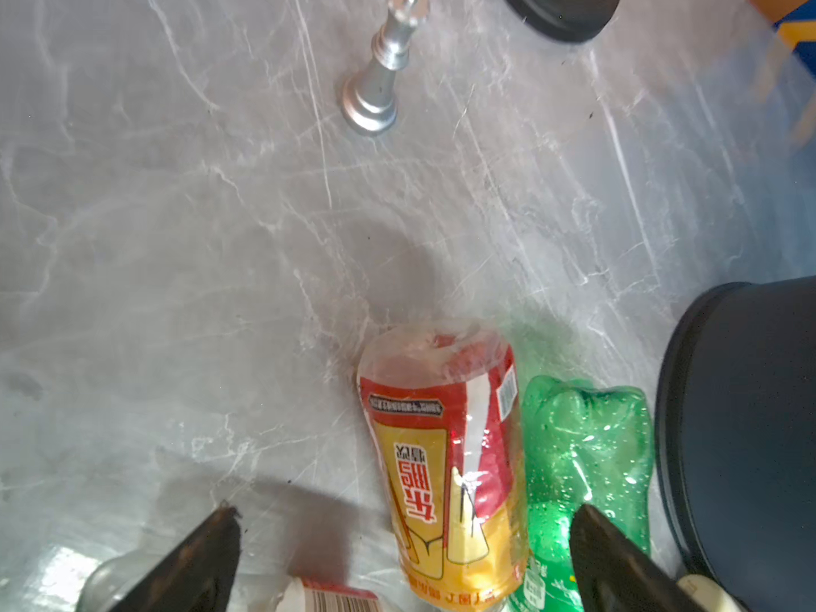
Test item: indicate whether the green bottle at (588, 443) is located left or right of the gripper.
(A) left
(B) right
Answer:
(B) right
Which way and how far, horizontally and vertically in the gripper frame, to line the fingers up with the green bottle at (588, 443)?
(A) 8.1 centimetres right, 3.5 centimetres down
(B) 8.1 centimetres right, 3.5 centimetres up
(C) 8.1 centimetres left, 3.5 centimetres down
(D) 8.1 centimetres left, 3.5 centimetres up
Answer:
(A) 8.1 centimetres right, 3.5 centimetres down
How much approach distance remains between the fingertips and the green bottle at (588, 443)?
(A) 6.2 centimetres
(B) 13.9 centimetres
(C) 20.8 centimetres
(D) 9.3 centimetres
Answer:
(A) 6.2 centimetres
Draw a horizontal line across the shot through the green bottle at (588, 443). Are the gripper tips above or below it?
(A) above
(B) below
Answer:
(B) below
